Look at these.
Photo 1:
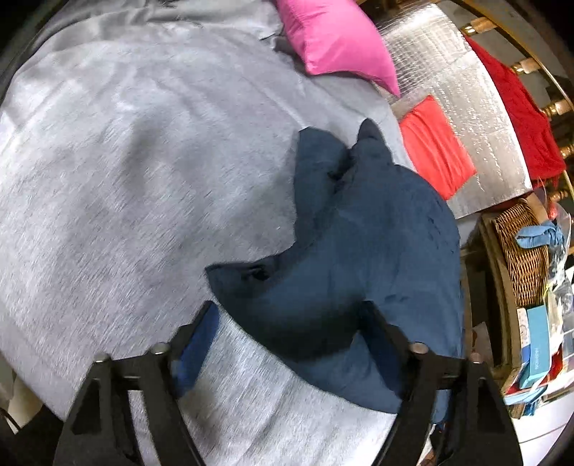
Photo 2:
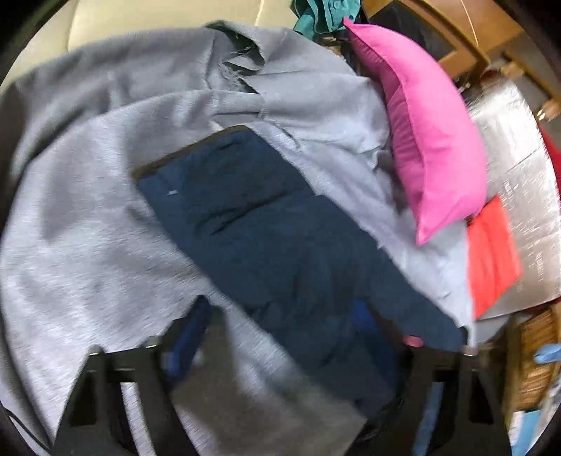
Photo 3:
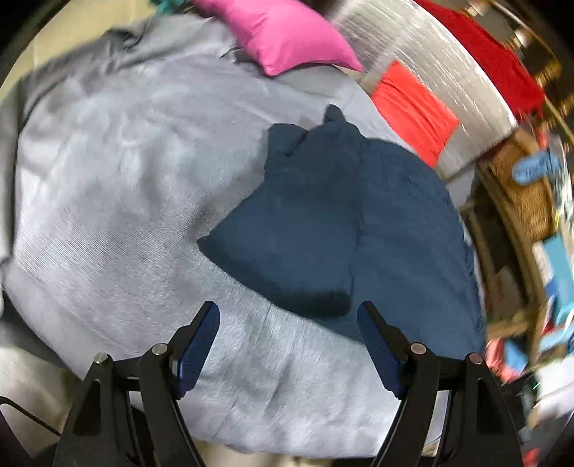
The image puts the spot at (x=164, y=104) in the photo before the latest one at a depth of 12.1 centimetres.
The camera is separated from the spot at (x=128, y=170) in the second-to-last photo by 10.4 centimetres.
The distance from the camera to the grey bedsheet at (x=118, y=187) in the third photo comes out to 13.1 centimetres.
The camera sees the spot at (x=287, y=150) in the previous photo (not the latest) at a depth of 19.8 centimetres.
